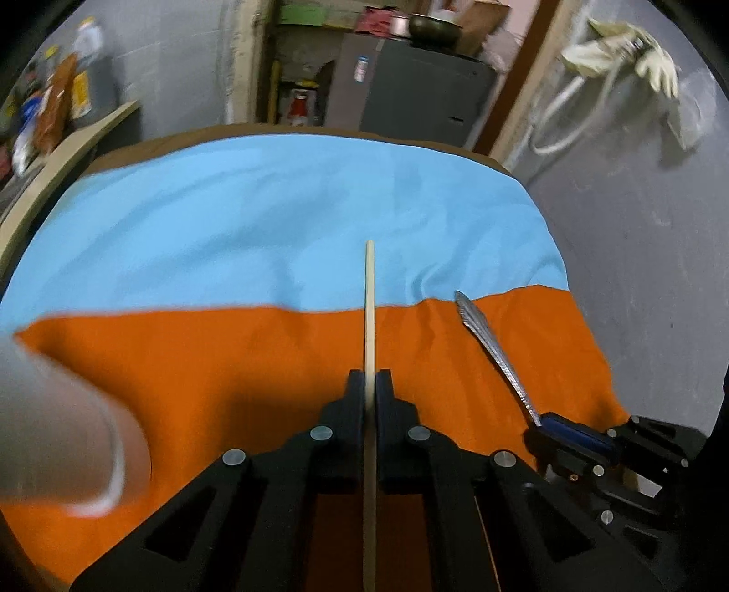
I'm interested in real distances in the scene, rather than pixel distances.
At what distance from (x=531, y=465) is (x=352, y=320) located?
129 millimetres

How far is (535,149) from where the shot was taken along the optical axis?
552 millimetres

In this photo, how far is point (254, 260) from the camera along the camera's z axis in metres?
0.140

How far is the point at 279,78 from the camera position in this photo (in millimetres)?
1071

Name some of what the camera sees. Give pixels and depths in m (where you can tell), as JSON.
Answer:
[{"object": "chopstick", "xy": [369, 301], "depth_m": 0.146}, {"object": "cup", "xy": [55, 437]}]

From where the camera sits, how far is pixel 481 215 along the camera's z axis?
0.687 ft

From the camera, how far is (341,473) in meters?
0.066

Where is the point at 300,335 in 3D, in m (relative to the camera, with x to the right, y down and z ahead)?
(-0.031, 0.013, 0.129)

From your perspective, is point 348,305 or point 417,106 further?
point 417,106

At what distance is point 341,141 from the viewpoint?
0.196m

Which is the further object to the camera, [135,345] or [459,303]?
[459,303]

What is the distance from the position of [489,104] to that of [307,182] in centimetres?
108.0

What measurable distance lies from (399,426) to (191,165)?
204 mm

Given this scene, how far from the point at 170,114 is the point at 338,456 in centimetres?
67.3

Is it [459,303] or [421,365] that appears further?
[459,303]

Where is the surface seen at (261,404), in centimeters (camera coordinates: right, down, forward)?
(-4.4, 4.1, 10.6)

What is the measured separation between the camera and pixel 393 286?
158mm

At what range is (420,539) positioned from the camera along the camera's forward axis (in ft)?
0.285
